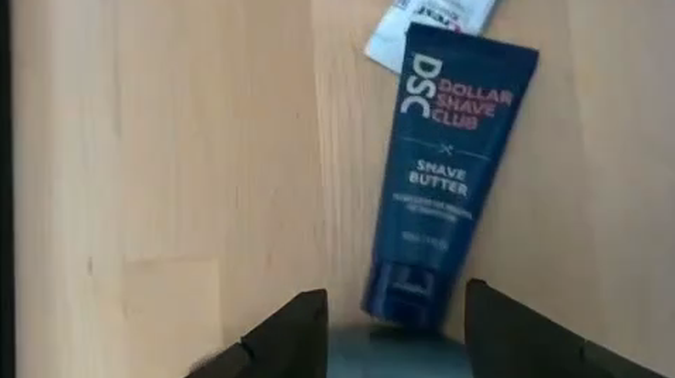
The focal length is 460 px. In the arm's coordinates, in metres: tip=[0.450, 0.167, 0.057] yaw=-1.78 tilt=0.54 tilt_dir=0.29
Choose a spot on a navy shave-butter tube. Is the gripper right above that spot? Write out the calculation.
Navy shave-butter tube: pixel (465, 72)
Going straight down, the gripper lands at: (413, 293)
Gap right in the image ≈ 0.018 m
Gap up in the image ≈ 0.073 m
Image right, in the arm's axes = (cos(yaw), sin(yaw)) = (cos(-1.78), sin(-1.78)) = (-0.208, -0.978)
Image up, in the arm's axes = (-sin(yaw), cos(yaw)) = (0.978, -0.208)
Move = gap right × image right + gap up × image up = 0.018 × (-0.208, -0.978) + 0.073 × (0.978, -0.208) = (0.068, -0.033) m
New position = tip + move = (0.450, 0.167) + (0.068, -0.033) = (0.518, 0.134) m
Length of the move = √(0.068² + (-0.033)²) = 0.076 m
Lined up (within 0.02 m)? 0.076 ≥ 0.02, so no
